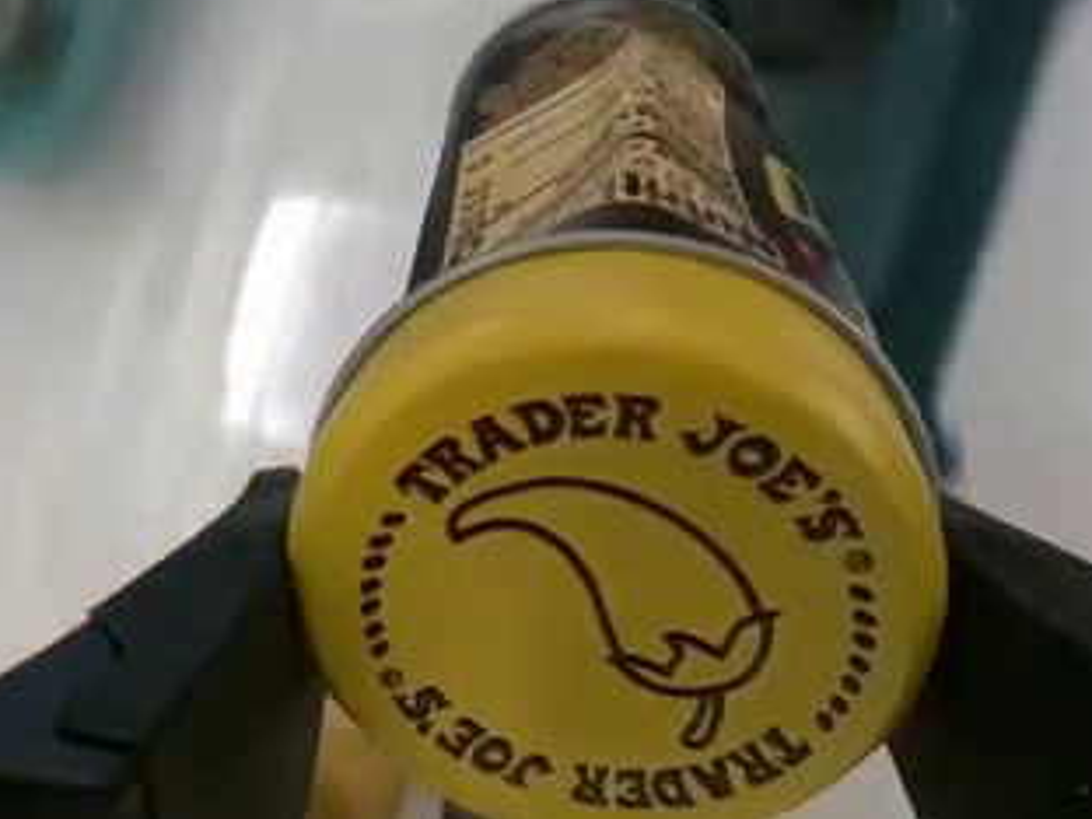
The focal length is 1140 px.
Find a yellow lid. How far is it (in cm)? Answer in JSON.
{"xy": [624, 561], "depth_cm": 7.8}
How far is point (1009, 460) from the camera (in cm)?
38.2
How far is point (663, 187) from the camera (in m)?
0.091
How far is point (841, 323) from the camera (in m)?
0.081
